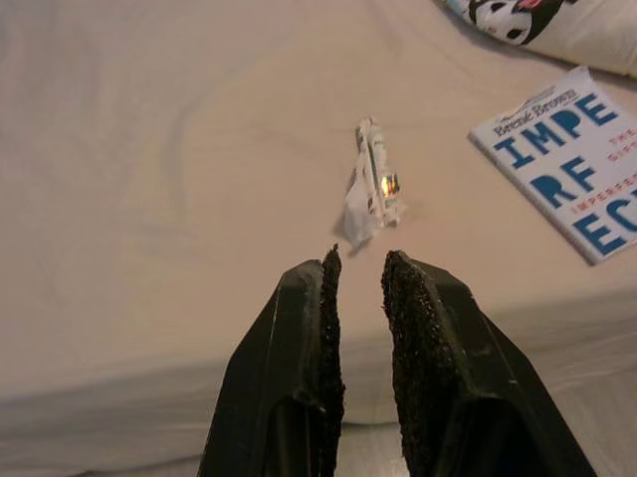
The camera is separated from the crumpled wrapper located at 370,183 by 16 in.
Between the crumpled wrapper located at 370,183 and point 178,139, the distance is 10 in.
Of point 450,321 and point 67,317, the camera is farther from point 67,317.
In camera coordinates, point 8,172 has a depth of 19 in.
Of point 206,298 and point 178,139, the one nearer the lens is point 206,298.
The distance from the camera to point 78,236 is 17 in.
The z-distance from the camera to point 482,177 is 17 in.
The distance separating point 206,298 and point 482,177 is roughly 12 in.
